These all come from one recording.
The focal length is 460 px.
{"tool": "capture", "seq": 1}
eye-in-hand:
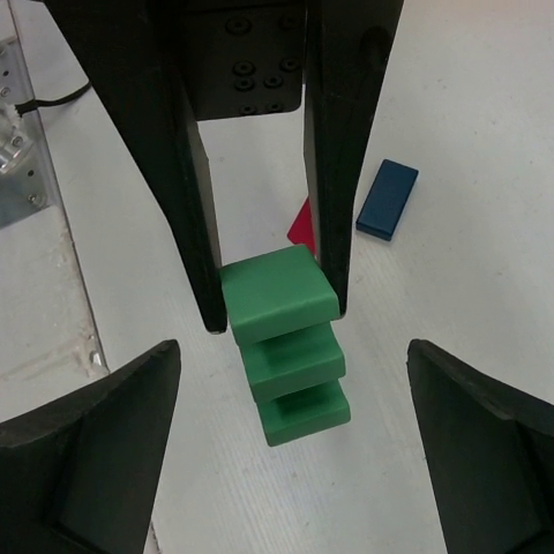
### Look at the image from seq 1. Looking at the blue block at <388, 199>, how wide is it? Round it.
3 cm wide.

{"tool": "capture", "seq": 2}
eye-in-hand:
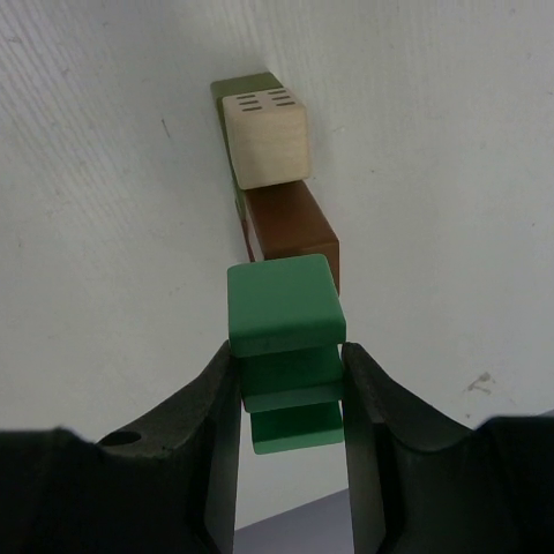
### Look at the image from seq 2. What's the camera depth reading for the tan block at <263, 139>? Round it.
Around 17 cm.

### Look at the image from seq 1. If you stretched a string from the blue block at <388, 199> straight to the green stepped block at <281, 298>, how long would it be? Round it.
I get 24 cm.

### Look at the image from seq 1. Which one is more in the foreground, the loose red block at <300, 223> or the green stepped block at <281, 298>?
The green stepped block, I think.

